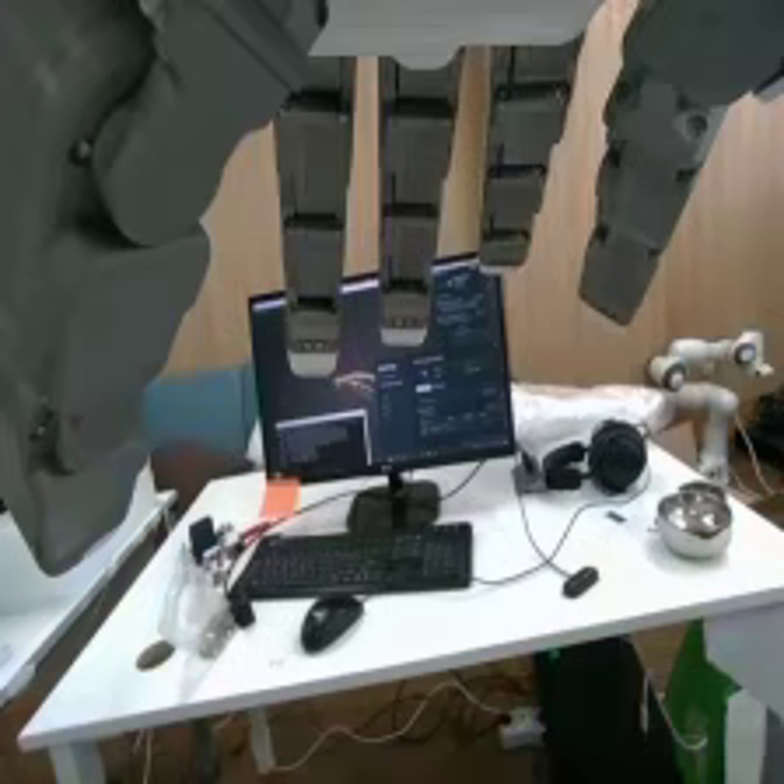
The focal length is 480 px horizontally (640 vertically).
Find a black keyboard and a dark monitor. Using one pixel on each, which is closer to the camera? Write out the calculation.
Black keyboard: at (439, 558), depth ≈ 85.8 cm
Dark monitor: at (442, 400), depth ≈ 100.5 cm
Comparison: 85.8 < 100.5
Closer to the camera: black keyboard
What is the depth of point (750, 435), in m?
2.72
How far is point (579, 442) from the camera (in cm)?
110.1
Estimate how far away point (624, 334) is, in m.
2.57
